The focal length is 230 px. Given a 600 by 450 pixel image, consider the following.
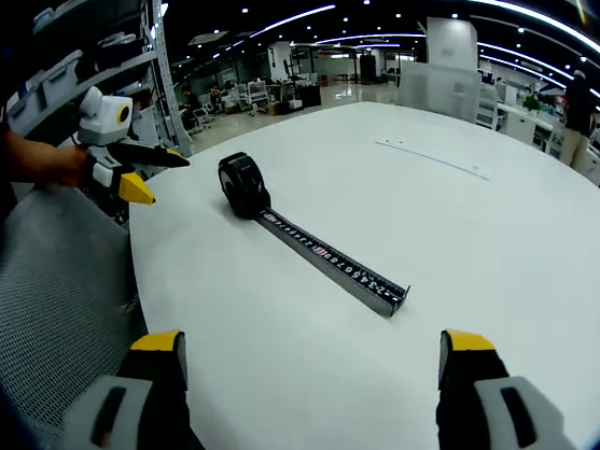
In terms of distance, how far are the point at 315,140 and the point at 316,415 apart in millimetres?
581

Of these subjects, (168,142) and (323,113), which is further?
(168,142)

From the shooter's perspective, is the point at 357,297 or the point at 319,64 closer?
the point at 357,297

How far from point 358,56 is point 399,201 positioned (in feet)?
22.38

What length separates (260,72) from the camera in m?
5.52

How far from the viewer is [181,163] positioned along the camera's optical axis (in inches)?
12.14

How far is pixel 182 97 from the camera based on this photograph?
460.5 centimetres

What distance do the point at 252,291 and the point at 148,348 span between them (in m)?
0.15

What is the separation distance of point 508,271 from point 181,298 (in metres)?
0.40

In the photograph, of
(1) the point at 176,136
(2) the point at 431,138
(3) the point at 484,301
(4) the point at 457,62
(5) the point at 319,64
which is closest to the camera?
(3) the point at 484,301

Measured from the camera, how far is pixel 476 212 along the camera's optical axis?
0.908ft

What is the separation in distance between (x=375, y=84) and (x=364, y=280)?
6535 mm

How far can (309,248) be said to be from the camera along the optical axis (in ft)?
0.83

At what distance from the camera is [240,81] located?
5.53 metres

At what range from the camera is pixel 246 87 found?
451.8 centimetres

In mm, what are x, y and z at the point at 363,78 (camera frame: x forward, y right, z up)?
(5182, 1688, 4092)

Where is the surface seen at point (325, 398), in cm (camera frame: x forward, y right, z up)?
(13.8, 1.8, -13.5)

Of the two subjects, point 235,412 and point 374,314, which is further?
point 374,314

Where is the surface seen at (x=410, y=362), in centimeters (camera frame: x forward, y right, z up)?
(14.8, 9.0, -11.5)

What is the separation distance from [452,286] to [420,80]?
118.5cm

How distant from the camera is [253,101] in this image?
4618 mm

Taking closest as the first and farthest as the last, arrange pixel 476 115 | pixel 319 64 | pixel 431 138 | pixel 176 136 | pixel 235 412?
1. pixel 235 412
2. pixel 431 138
3. pixel 476 115
4. pixel 176 136
5. pixel 319 64

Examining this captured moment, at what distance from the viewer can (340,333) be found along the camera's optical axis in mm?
182
